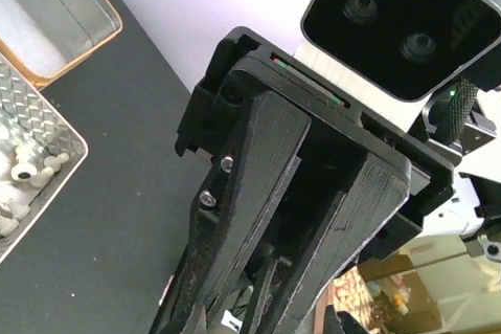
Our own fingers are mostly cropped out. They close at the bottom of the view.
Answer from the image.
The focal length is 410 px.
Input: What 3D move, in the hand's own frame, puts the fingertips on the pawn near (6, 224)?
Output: Left: 0.208 meters, down: 0.094 meters, forward: 0.206 meters
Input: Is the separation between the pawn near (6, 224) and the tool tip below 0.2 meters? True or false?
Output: False
